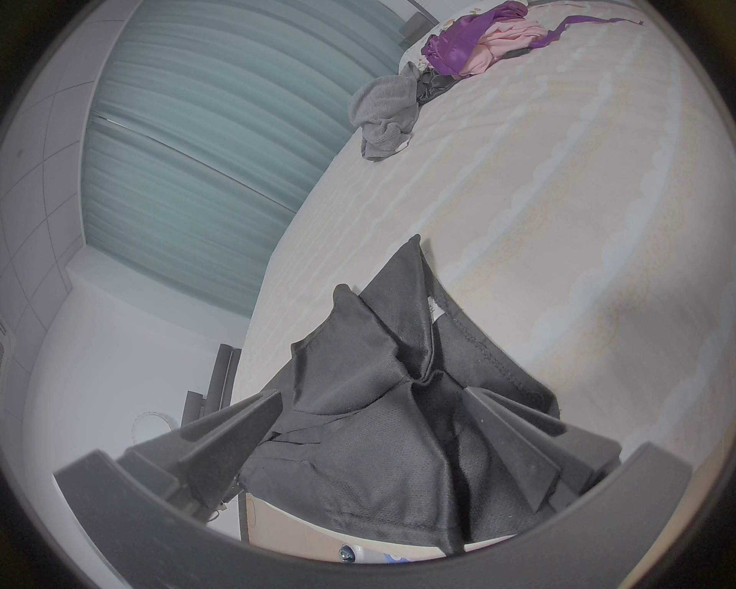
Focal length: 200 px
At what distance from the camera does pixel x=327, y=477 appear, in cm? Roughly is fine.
14 centimeters

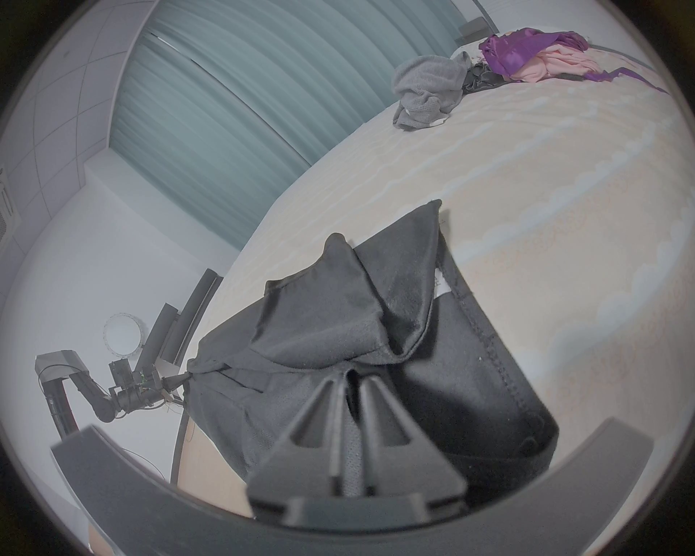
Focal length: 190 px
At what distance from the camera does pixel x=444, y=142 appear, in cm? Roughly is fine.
20 centimeters

